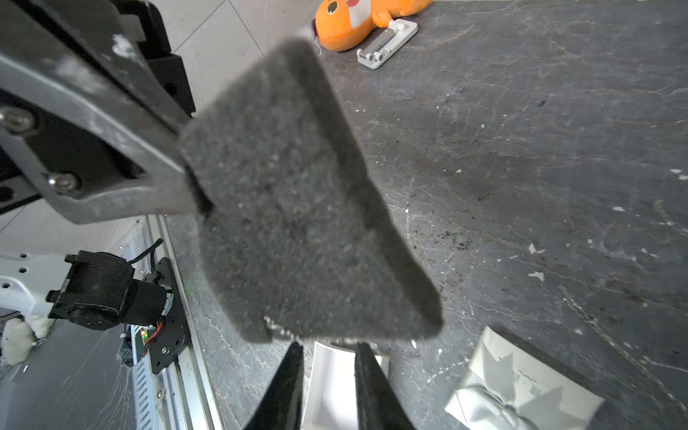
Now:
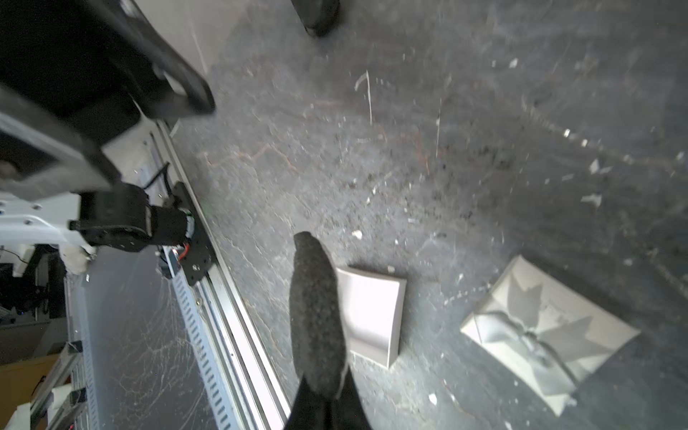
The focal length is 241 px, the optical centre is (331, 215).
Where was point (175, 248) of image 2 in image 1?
[146, 329]
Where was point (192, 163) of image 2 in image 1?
[182, 241]
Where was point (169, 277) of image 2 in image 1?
[130, 365]
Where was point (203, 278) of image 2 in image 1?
[171, 364]
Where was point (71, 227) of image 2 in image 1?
[49, 298]
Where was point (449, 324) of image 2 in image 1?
[434, 405]
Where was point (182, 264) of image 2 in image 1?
[150, 347]
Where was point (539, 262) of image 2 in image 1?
[507, 334]
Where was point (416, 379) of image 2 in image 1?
out of view
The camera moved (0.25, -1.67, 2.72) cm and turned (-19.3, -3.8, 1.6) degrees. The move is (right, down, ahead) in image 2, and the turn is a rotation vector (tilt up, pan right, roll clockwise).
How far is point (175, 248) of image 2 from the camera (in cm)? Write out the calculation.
Match in image 1: (146, 329)
Lens distortion: small, but non-square pixels can throw off triangulation
Depth ≈ 43.8 cm
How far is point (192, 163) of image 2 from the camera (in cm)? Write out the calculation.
Match in image 1: (182, 241)
Lens distortion: small
Corrected for the turn = (182, 241) rotated by (19.3, 3.8, -1.6) degrees = (201, 163)
Parallax in x = 201 - 192 = 9 px, too small to triangulate
Depth ≈ 48.7 cm
